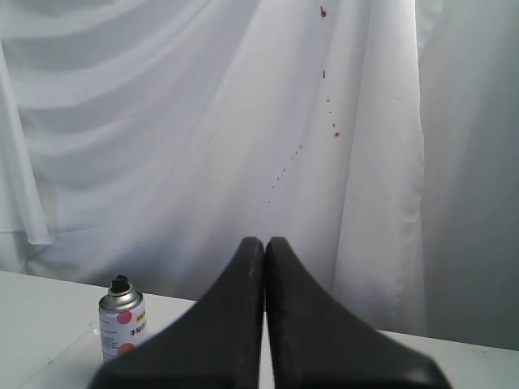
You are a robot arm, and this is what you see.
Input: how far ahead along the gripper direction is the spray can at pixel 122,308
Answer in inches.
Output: 12.6 in.
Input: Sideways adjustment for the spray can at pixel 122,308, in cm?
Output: Looks like 17.1 cm to the left.
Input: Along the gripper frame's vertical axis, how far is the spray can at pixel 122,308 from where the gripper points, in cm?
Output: Shift 26.0 cm down.
